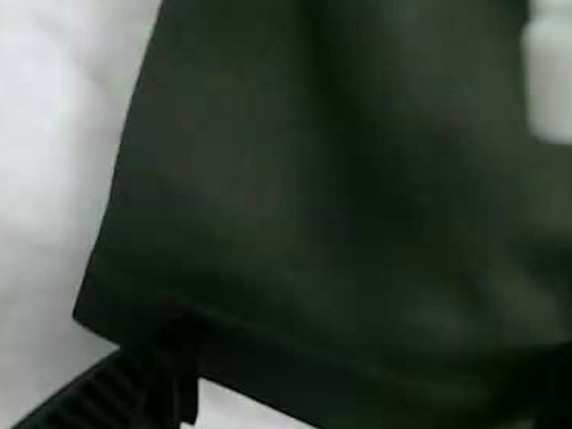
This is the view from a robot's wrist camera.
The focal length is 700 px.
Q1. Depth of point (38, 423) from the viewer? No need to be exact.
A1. Maybe 10 cm.

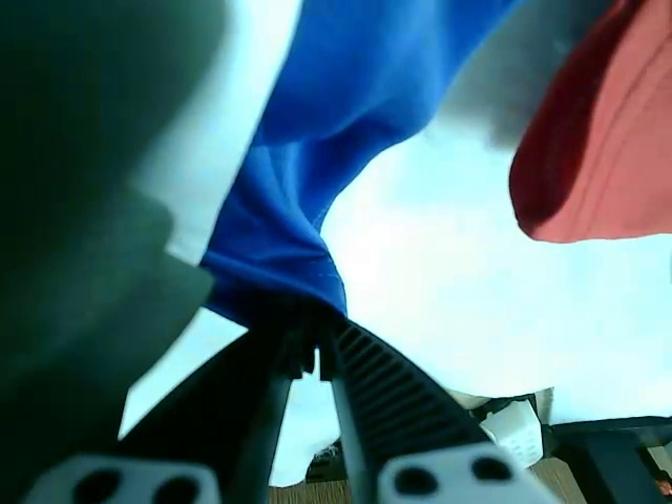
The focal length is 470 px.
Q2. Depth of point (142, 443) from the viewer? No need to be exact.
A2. Maybe 8 cm.

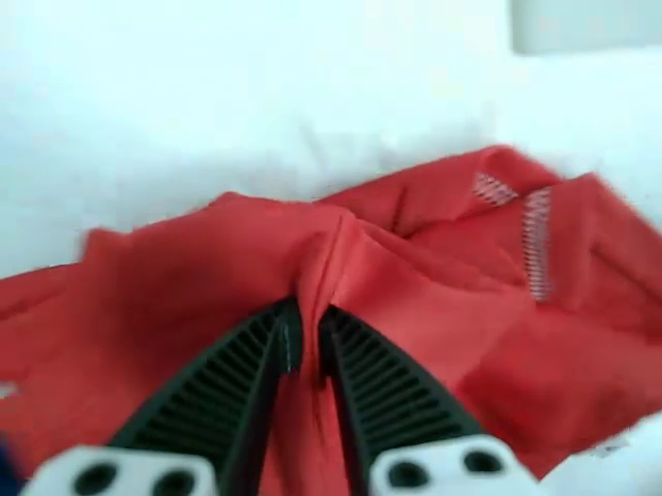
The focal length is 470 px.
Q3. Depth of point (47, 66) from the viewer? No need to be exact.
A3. Maybe 13 cm.

